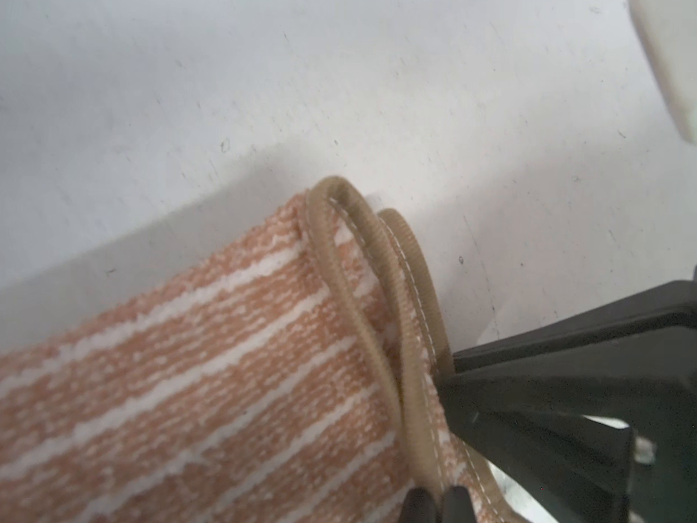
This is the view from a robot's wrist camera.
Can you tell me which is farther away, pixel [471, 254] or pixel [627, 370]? pixel [471, 254]
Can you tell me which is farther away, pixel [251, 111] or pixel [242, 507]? pixel [251, 111]
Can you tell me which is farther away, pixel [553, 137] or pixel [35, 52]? pixel [553, 137]
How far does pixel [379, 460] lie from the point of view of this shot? ~9.6cm
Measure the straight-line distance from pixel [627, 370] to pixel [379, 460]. ~6.3cm
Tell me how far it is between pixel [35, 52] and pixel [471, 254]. ~15.4cm
